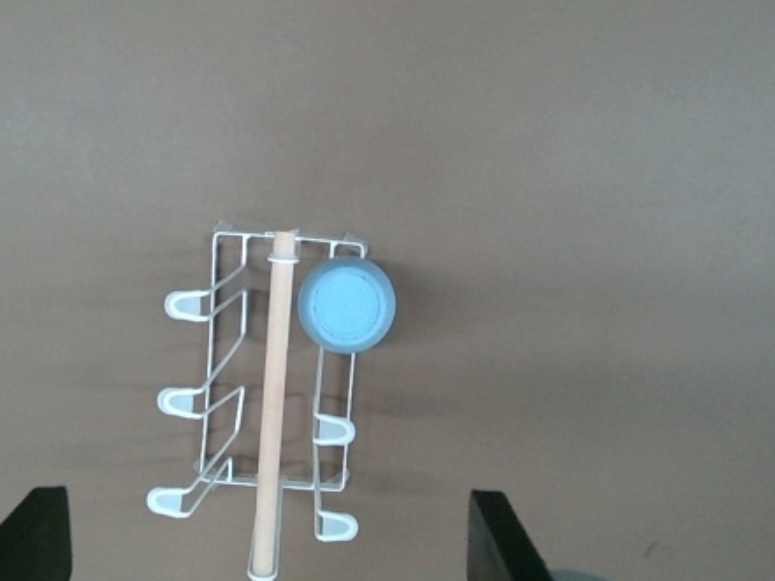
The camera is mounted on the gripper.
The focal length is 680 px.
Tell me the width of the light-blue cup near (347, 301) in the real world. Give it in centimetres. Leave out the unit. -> 6.5
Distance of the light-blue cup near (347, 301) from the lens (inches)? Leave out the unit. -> 17.9
